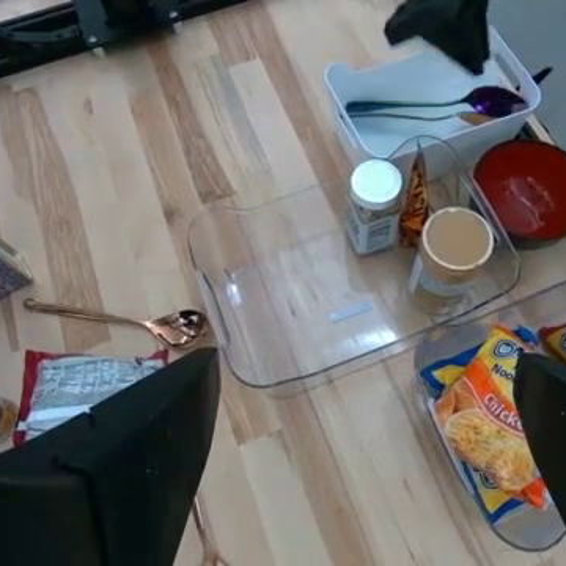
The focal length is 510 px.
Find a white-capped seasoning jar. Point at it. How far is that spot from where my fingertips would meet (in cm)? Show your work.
Where the fingertips would meet: at (372, 372), depth ≈ 10.9 cm
White-capped seasoning jar: at (376, 180), depth ≈ 45.1 cm
Forward = object depth - fingertip depth = 45.1 - 10.9 = 34.2 cm
Right of the fingertips ≈ 3.7 cm
Down from the fingertips ≈ -11.1 cm
Distance = √(forward² + right² + down²) = √(34.2² + 3.7² + (-11.1)²) = 36.1 cm
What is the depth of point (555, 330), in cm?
47.9
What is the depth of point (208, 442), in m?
0.100
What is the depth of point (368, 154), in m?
0.500
